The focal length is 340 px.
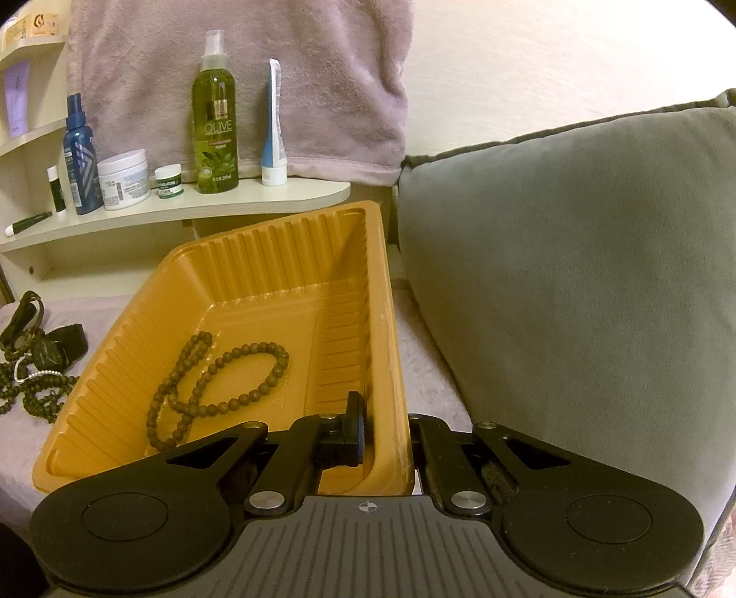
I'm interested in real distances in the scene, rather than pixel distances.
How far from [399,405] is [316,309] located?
169mm

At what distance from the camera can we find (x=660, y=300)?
13.0 centimetres

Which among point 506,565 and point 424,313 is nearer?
point 506,565

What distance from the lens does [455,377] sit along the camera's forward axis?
260mm

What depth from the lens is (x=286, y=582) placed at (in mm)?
37

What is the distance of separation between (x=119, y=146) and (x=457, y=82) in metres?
0.419

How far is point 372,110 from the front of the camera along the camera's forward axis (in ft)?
1.050

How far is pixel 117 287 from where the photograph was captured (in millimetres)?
351

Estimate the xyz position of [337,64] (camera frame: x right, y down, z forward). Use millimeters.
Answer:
(-30, -261, 282)

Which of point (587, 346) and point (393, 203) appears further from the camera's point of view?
point (393, 203)

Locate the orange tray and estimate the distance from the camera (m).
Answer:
[258, 272], 0.284 m

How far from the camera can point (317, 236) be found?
269mm

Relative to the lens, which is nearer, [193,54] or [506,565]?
[506,565]

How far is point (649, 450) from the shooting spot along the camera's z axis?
5.12 inches

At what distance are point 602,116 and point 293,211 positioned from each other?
47.6cm

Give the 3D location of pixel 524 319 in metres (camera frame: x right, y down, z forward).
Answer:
(0.096, 0.000, 0.194)

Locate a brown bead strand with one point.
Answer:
(216, 387)

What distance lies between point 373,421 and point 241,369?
0.494 feet

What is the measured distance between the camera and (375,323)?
13.8 cm
